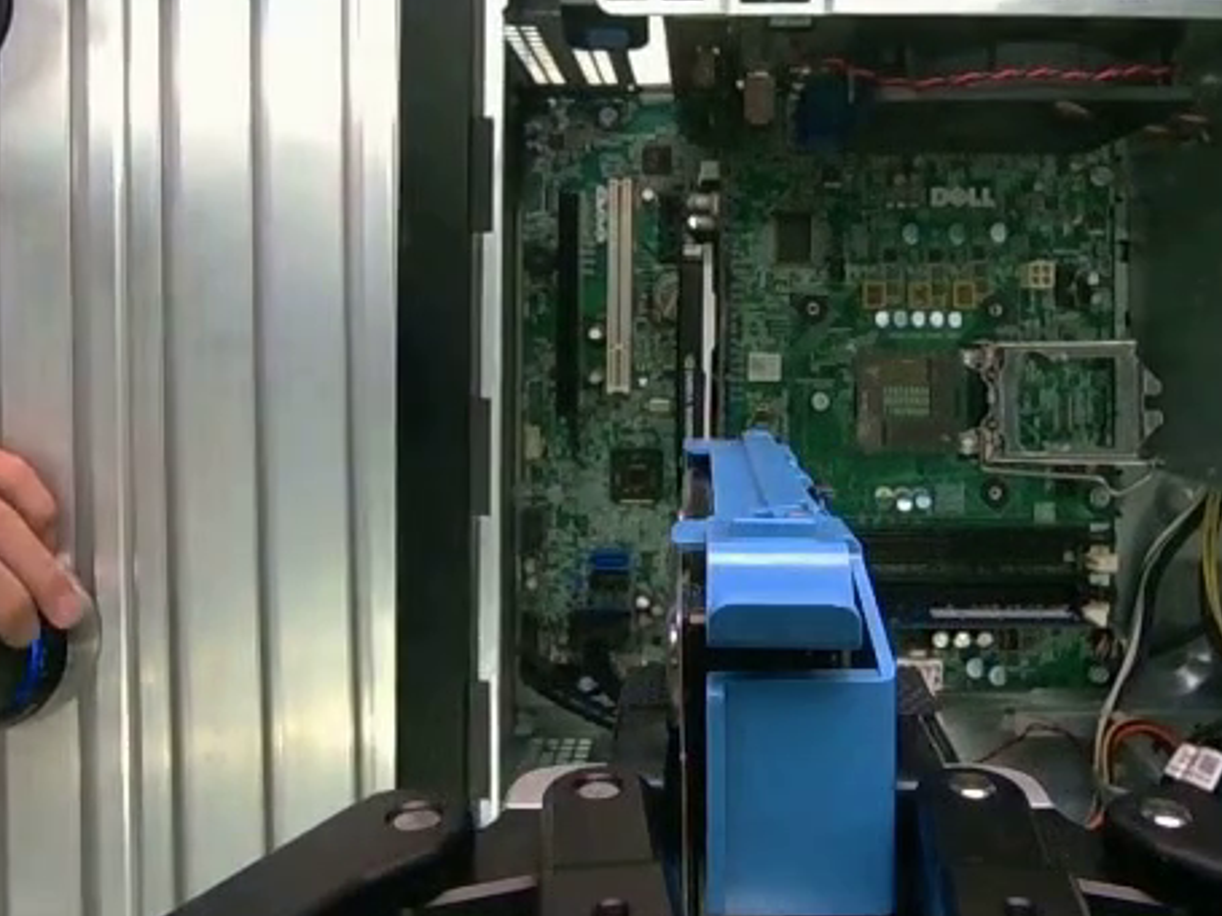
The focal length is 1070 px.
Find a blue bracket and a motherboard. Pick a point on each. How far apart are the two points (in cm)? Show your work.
Blue bracket: at (801, 731), depth ≈ 12.0 cm
Motherboard: at (909, 315), depth ≈ 43.4 cm
Offset across the image ≈ 8.7 cm
Depth offset = 43.4 − 12.0 = 31.4 cm
Total distance = √(offset across the image² + depth offset²) = √(8.7² + 31.4²) = 32.6 cm
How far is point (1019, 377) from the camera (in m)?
0.433
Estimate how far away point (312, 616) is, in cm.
45.5
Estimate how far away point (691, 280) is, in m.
0.368
